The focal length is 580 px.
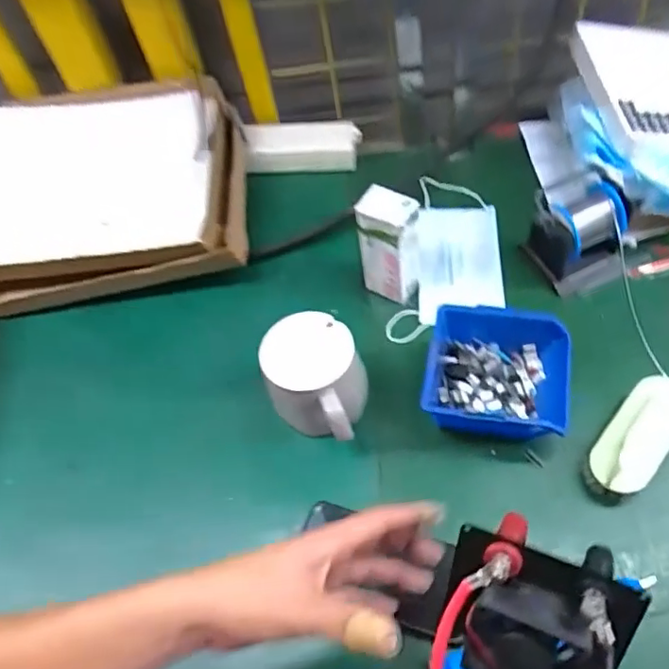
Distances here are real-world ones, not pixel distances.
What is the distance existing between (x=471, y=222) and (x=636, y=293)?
21.1 cm

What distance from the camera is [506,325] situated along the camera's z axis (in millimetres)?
552

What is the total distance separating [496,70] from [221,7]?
36.5 cm

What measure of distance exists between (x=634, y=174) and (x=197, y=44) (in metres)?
0.647

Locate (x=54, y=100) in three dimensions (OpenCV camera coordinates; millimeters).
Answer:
(-347, -292, 811)

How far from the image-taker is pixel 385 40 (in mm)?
757

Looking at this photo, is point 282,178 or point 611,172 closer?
point 611,172

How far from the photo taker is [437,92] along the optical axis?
0.842 meters

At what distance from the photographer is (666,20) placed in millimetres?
790

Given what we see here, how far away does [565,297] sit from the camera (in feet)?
2.049

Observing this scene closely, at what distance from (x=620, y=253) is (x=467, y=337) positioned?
0.200m

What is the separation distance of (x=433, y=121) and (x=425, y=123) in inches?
0.49

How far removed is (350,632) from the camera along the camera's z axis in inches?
11.79

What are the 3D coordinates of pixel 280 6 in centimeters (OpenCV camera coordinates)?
(-5.7, -38.3, 72.6)

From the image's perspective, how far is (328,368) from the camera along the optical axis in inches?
20.00

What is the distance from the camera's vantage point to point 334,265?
0.673m

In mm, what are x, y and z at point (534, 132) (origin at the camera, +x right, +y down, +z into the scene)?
(261, -259, 738)

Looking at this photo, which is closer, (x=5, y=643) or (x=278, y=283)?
(x=5, y=643)

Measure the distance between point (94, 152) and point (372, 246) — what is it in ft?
1.442

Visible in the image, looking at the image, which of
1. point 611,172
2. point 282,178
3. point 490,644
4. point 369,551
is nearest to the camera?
point 490,644

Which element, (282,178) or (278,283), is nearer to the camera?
(278,283)

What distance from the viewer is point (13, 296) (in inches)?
27.61

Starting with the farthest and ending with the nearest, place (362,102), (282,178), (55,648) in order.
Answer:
(362,102) → (282,178) → (55,648)
